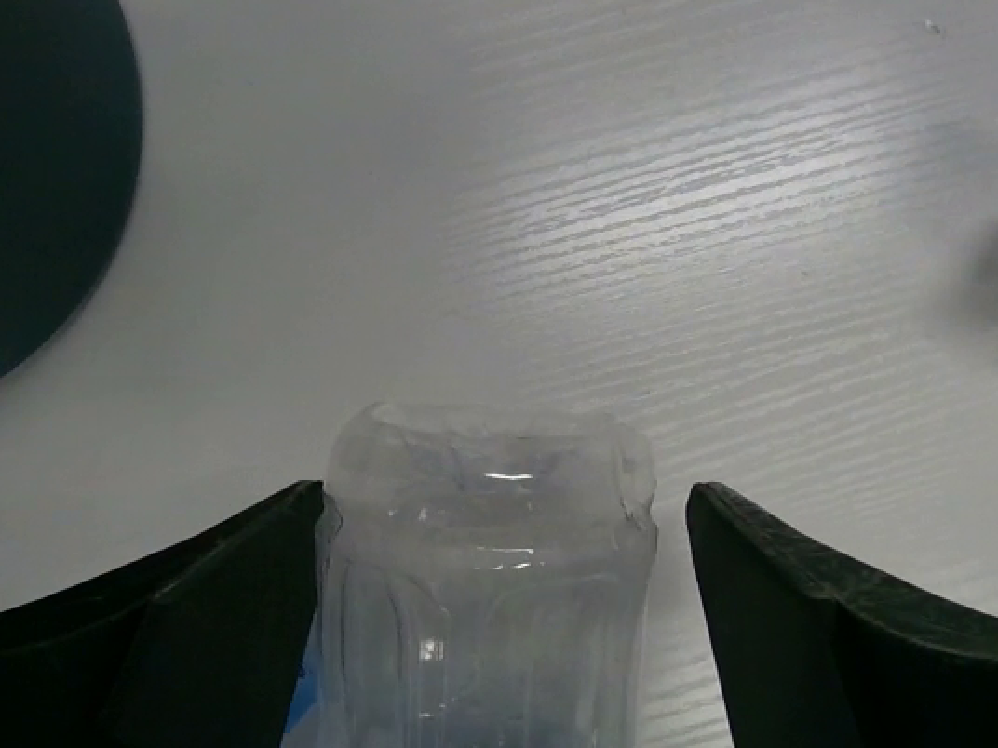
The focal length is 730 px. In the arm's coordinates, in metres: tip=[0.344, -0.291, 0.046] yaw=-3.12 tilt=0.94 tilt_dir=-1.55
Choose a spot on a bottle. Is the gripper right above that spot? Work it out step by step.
Bottle: at (488, 555)
Spot straight below the gripper: (510, 489)
Gap right in the image ≈ -0.005 m
Gap up in the image ≈ -0.015 m
Image right, in the arm's axes = (cos(yaw), sin(yaw)) = (cos(-3.12), sin(-3.12)) = (-1.000, -0.022)
Image up, in the arm's axes = (-sin(yaw), cos(yaw)) = (0.022, -1.000)
Move = gap right * image right + gap up * image up = -0.005 * (-1.000, -0.022) + (-0.015) * (0.022, -1.000) = (0.005, 0.015) m
New position = tip + move = (0.344, -0.291) + (0.005, 0.015) = (0.349, -0.276) m
Distance to move = sqrt(0.005^2 + 0.015^2) = 0.016 m
Lined up (within 0.02 m)? 0.016 < 0.02, so yes
